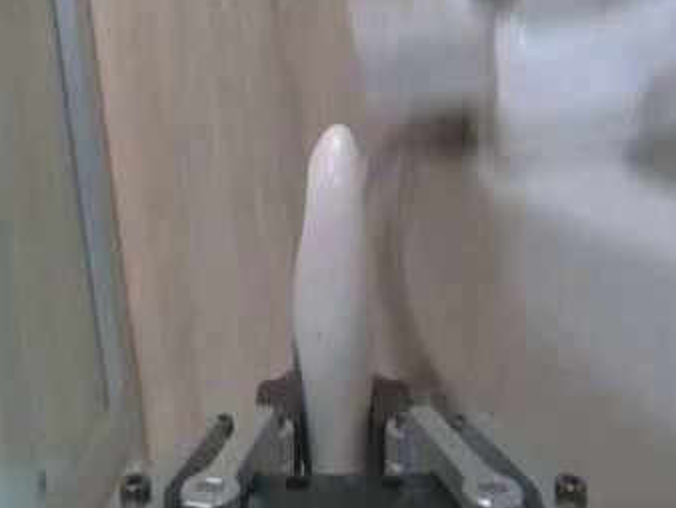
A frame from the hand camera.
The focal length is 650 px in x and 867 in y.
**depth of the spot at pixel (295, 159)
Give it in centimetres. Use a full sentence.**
The camera sees the spot at pixel (295, 159) at a depth of 72.9 cm.

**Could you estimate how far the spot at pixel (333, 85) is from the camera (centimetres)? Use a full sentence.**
The range from the camera to the spot at pixel (333, 85) is 72.5 cm.

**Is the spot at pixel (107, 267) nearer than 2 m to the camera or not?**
yes

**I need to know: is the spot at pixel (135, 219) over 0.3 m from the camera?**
yes

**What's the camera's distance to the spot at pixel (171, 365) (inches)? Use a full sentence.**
Looking through the camera, the spot at pixel (171, 365) is about 29.3 in away.

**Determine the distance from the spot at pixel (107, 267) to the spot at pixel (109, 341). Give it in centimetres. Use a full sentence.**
The 3D distance between the spot at pixel (107, 267) and the spot at pixel (109, 341) comes to 6.2 cm.

